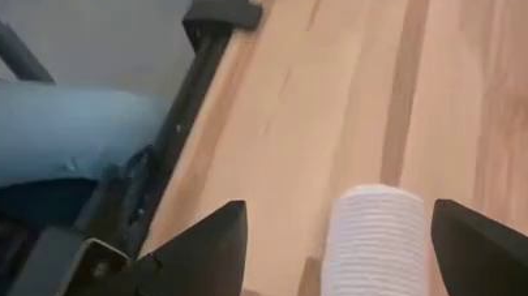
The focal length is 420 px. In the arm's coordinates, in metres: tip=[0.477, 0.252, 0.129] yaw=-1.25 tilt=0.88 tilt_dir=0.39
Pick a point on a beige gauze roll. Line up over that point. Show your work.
Beige gauze roll: at (374, 278)
Where the gripper would land: (339, 293)
Gap right in the picture ≈ 0.018 m
Gap up in the picture ≈ 0.006 m
Picture right, in the arm's axes = (cos(yaw), sin(yaw)) = (cos(-1.25), sin(-1.25)) = (0.315, -0.949)
Picture up, in the arm's axes = (-sin(yaw), cos(yaw)) = (0.949, 0.315)
Move = gap right × picture right + gap up × picture up = 0.018 × (0.315, -0.949) + 0.006 × (0.949, 0.315) = (0.011, -0.015) m
New position = tip + move = (0.477, 0.252) + (0.011, -0.015) = (0.488, 0.237) m
Length of the move = √(0.011² + (-0.015)²) = 0.019 m
Lined up before moving (within 0.02 m)? 0.019 < 0.02, so yes
